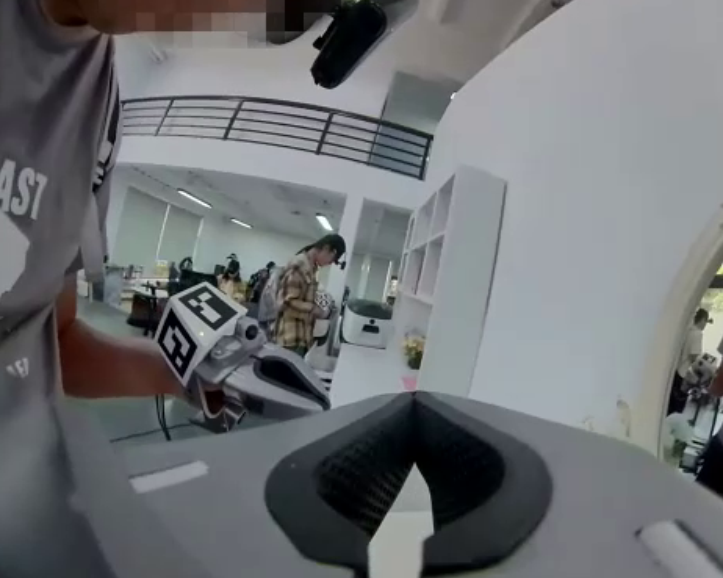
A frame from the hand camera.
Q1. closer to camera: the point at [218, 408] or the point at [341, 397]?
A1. point at [218, 408]

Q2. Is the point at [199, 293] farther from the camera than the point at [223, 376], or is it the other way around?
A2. point at [199, 293]

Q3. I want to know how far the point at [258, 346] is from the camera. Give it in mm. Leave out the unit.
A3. 259

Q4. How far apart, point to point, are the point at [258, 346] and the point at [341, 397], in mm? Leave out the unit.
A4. 943

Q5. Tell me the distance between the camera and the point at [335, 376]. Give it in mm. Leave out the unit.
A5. 1324

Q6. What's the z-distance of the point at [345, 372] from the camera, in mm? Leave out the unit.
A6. 1362

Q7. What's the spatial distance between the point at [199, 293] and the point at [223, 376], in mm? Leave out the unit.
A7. 96

